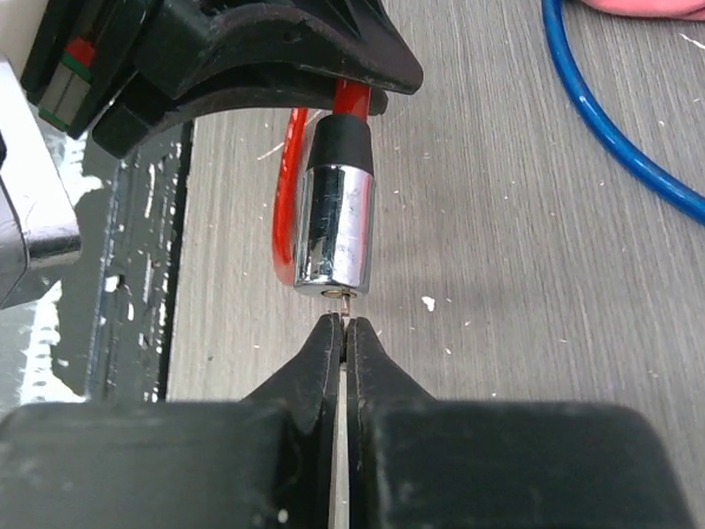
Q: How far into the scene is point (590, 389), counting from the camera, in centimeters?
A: The depth is 25.9 cm.
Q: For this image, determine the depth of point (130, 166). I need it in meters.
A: 0.404 m or so.
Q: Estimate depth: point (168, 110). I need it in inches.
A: Its depth is about 4.8 in.
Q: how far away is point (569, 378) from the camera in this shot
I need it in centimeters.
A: 26.4 cm, roughly.
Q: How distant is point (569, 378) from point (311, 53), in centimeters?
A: ~22.5 cm
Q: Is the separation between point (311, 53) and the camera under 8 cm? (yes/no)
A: no
